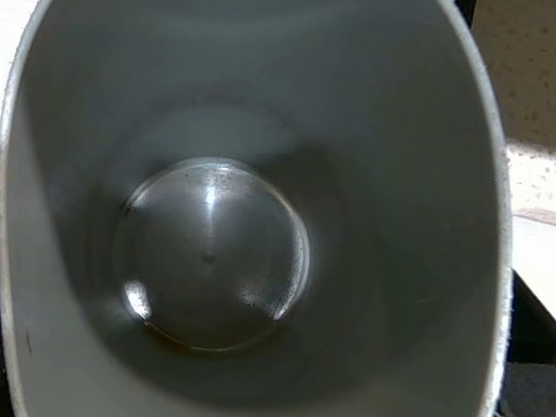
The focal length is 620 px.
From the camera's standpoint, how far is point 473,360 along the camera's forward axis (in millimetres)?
66

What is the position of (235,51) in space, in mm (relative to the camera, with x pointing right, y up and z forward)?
(-7, 23, 89)

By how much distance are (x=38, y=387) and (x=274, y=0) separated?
0.174 feet

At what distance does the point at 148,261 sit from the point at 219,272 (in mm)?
14

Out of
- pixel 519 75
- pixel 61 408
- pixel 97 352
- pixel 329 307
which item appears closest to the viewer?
pixel 61 408

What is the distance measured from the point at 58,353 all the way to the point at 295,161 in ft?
0.19

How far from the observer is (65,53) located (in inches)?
2.57

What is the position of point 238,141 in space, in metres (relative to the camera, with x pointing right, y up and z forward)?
(-0.008, 0.013, 0.115)

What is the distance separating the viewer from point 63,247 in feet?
0.26

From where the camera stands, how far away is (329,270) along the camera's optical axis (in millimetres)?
110

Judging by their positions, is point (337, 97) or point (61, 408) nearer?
point (61, 408)

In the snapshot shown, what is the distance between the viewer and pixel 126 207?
0.12 meters

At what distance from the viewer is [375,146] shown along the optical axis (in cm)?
8.8

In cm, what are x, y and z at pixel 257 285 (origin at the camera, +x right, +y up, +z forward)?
(-0.5, -1.5, 12.0)

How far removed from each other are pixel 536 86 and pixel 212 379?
238 millimetres

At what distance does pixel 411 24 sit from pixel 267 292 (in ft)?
0.21

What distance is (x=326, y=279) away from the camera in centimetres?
11.0

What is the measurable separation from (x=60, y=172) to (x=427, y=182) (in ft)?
0.15

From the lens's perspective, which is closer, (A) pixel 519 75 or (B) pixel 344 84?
(B) pixel 344 84

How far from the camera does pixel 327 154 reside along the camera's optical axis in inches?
4.02

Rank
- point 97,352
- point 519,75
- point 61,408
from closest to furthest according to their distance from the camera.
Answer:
point 61,408
point 97,352
point 519,75

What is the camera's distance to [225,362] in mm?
112
